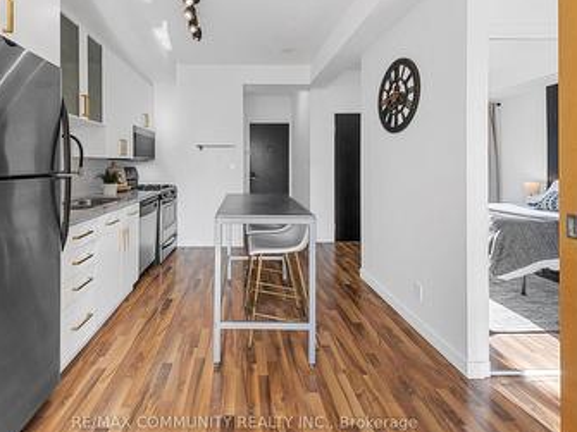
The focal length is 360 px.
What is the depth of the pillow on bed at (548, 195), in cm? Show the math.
Edges: (555, 180), (555, 211)
True size ≈ 38.5 cm
Size in pixels = 211 − 180 = 31 px
Depth = focal length × true size ÷ size in pixels = 360 × 38.5 ÷ 31 = 447.1 cm
